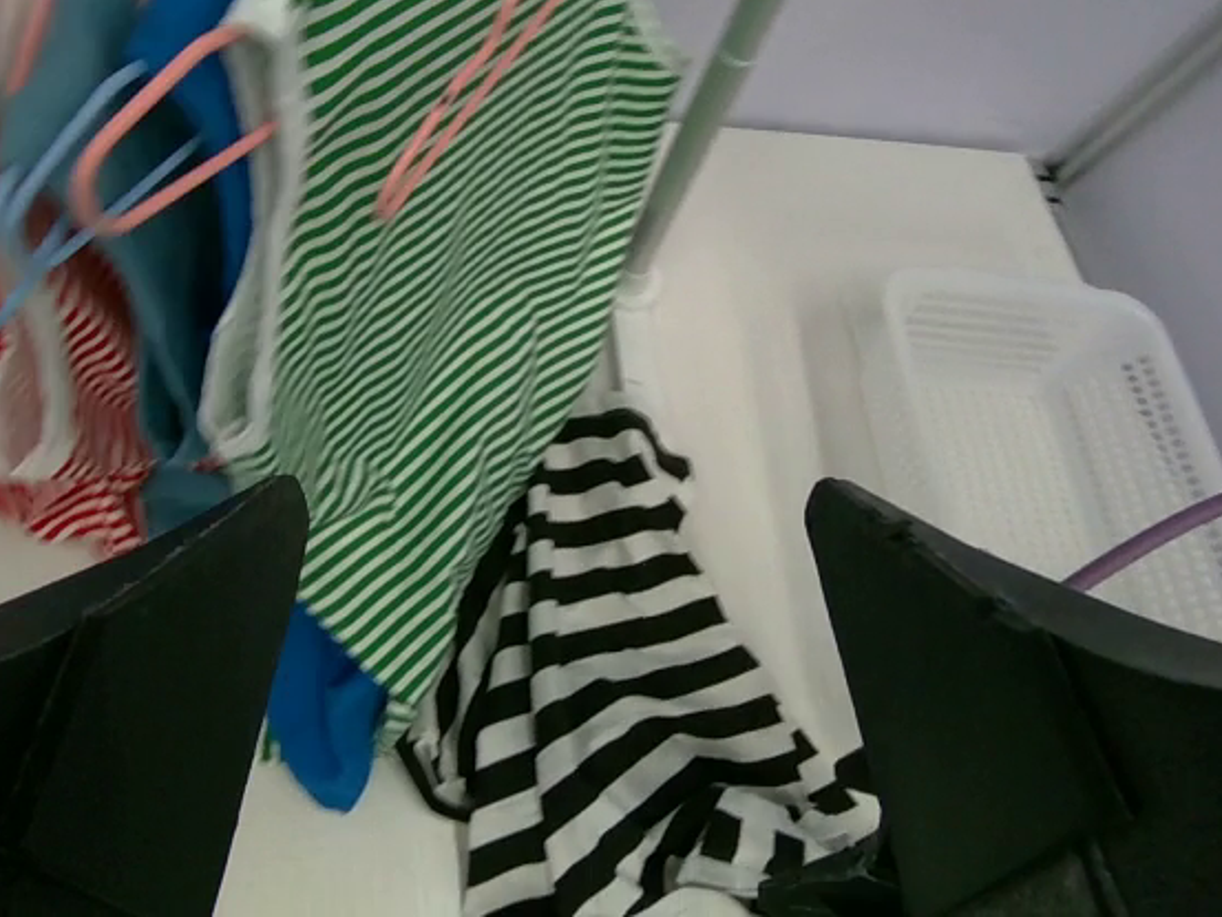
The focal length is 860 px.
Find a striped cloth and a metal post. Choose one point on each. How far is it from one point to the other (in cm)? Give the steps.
Striped cloth: pixel (608, 741), depth ≈ 50.2 cm
Metal post: pixel (717, 78), depth ≈ 47.7 cm
Offset in the image plane ≈ 38.3 cm
Depth offset = 50.2 − 47.7 = 2.5 cm
Straight-line distance = √(offset in the image plane² + depth offset²) = √(38.3² + 2.5²) = 38.4 cm
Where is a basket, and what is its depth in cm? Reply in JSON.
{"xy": [1037, 418], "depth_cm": 75.1}
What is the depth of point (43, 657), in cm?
7.6
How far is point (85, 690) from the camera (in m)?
0.08
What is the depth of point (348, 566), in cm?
45.2
